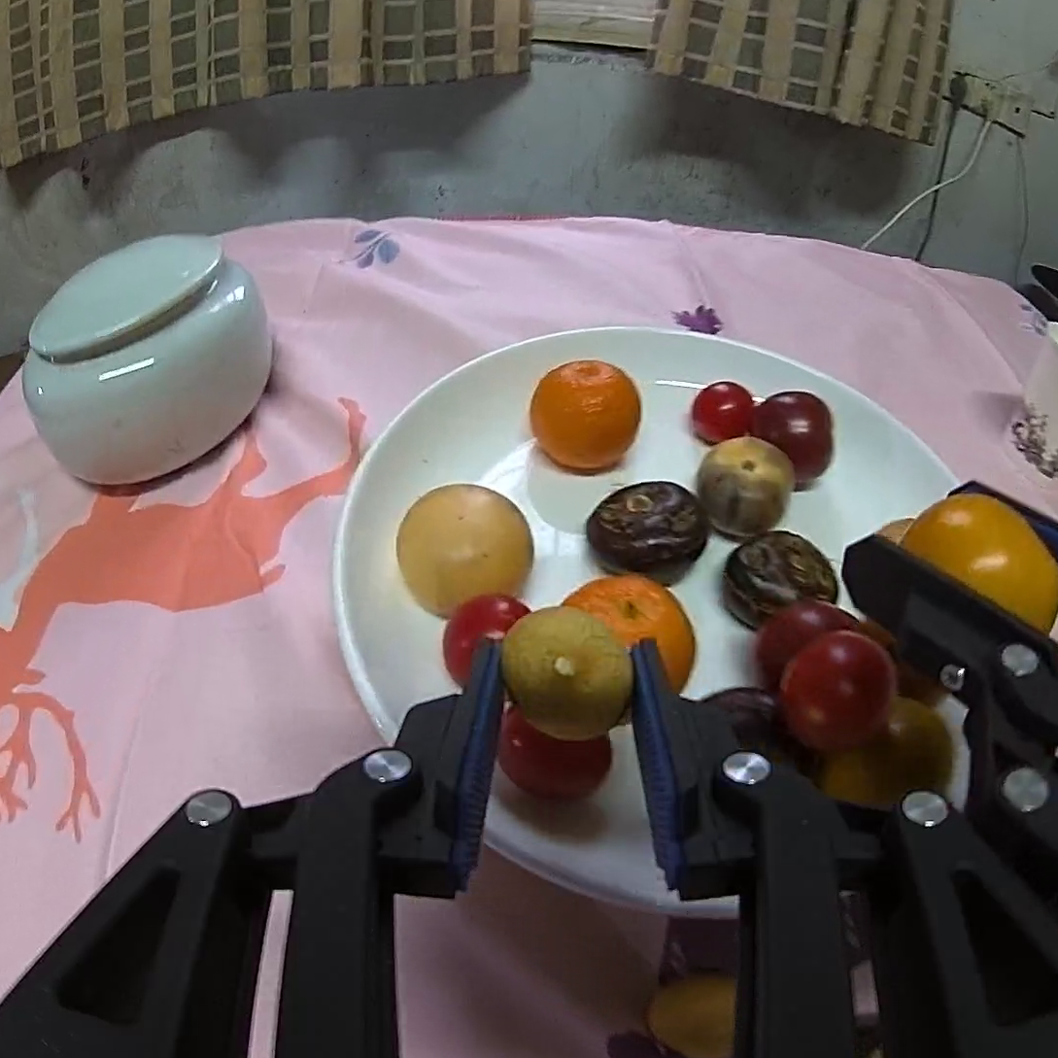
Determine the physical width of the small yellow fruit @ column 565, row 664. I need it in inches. Around 1.0 in.
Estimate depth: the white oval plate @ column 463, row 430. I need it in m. Around 0.245 m.
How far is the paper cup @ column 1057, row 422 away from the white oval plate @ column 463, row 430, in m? Around 0.323 m.
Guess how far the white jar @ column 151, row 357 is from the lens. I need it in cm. Around 20.1 cm.
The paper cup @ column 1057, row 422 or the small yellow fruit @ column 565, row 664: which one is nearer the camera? The small yellow fruit.
